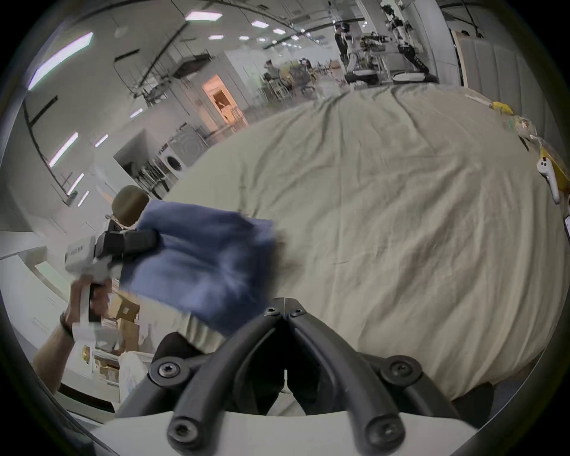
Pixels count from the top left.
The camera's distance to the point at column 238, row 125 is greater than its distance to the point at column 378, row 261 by 4594mm.
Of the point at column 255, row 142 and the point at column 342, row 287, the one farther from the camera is the point at column 255, row 142.
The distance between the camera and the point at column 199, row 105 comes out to 5532mm.
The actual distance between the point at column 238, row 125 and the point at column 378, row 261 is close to 5972mm.
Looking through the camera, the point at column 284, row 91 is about 4277mm away.
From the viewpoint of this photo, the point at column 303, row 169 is 350mm away.
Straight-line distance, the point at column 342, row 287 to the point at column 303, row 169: 262mm.
